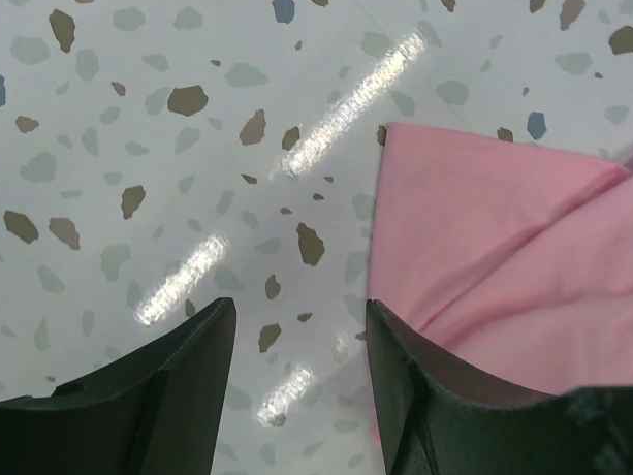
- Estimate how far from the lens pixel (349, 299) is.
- ~234 mm
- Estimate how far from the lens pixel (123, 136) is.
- ~216 mm
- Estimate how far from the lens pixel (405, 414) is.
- ~84 mm
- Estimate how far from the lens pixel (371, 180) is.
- ~228 mm
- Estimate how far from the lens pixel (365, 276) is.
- ~234 mm
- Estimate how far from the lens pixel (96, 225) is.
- ~220 mm
